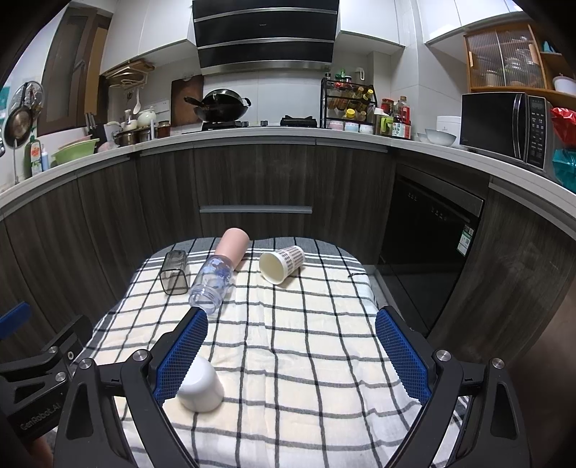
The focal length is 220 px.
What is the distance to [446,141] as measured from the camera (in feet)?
2.269

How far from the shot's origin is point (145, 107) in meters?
1.175

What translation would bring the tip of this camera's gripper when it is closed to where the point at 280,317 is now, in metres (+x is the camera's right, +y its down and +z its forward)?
(-0.021, 0.091, 0.258)

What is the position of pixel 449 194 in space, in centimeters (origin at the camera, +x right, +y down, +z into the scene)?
(49.9, -16.7, 55.7)

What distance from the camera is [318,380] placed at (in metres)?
0.274

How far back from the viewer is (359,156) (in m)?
0.944

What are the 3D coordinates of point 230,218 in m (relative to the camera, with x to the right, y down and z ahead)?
(-0.311, -0.149, 1.099)

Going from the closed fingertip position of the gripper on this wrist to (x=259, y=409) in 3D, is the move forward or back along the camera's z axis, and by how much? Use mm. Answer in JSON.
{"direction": "forward", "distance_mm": 100}

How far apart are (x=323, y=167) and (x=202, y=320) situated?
38.83 inches

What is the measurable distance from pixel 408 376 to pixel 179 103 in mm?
1814

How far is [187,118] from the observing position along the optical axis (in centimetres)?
127.8

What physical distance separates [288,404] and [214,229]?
102.1 centimetres

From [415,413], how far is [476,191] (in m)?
0.554

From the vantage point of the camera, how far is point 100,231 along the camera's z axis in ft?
2.368

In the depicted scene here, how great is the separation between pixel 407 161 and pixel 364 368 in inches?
33.90

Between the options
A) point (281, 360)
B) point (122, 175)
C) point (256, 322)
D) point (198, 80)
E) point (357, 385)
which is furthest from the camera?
point (198, 80)

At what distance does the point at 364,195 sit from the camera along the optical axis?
40.82 inches

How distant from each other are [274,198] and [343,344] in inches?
33.04

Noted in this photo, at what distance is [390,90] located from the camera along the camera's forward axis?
1.093m

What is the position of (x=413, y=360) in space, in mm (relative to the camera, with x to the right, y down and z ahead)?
(47, 44, 68)

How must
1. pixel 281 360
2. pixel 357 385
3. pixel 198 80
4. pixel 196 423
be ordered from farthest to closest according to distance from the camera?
pixel 198 80 > pixel 281 360 > pixel 357 385 > pixel 196 423

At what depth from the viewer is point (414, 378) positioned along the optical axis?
0.214ft

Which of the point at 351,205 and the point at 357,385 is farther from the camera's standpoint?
the point at 351,205

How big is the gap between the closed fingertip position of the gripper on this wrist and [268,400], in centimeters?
20.4

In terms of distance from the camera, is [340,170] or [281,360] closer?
[281,360]

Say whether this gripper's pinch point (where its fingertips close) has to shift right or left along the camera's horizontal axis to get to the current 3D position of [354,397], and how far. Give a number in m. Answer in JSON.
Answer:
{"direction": "right", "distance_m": 0.084}

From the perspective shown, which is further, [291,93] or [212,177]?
[291,93]
